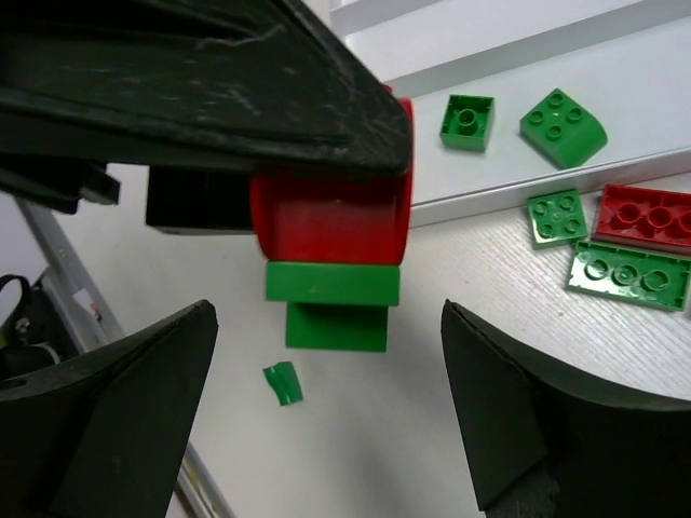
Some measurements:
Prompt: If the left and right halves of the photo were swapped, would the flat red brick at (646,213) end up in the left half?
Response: yes

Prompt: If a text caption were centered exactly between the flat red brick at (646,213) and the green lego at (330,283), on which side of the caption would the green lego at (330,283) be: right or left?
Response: left

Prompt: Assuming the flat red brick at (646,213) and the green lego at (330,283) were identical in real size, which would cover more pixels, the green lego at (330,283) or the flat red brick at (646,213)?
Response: the green lego

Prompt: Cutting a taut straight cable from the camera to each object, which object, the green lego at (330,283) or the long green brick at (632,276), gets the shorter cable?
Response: the green lego

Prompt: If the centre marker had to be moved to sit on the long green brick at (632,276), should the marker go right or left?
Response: right

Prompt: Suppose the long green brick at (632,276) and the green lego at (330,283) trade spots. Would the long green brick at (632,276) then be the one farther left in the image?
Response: yes

